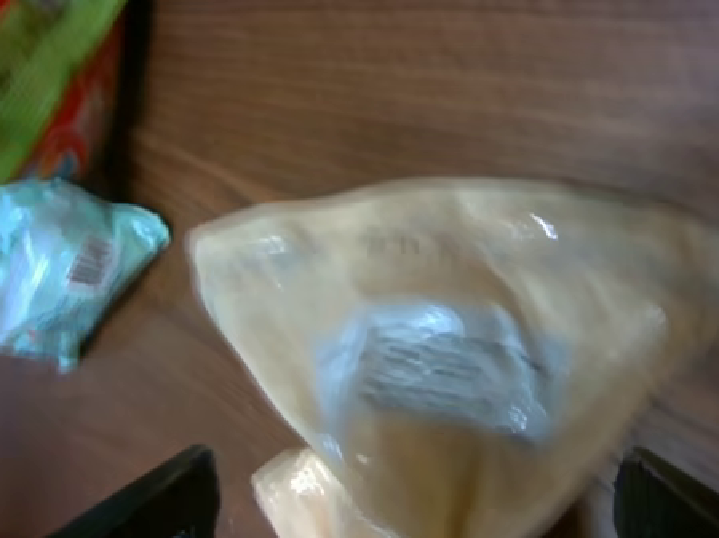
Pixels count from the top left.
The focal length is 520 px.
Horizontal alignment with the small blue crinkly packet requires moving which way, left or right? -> left
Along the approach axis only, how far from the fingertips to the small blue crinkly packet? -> 13.0 centimeters
